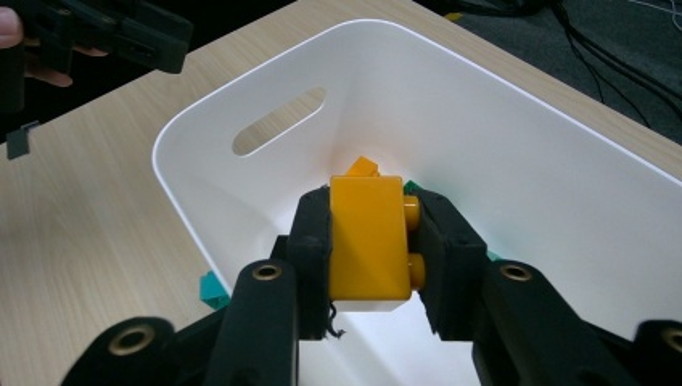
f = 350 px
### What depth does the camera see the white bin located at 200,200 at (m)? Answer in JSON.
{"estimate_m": 0.227}

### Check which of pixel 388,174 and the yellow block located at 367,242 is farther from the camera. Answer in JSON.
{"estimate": "pixel 388,174"}

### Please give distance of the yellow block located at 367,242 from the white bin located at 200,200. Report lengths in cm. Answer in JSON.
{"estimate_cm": 16.8}

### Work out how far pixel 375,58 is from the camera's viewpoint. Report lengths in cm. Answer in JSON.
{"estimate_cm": 25.9}

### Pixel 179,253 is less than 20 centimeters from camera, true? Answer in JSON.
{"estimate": false}

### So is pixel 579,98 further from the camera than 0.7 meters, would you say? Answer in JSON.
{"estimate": false}

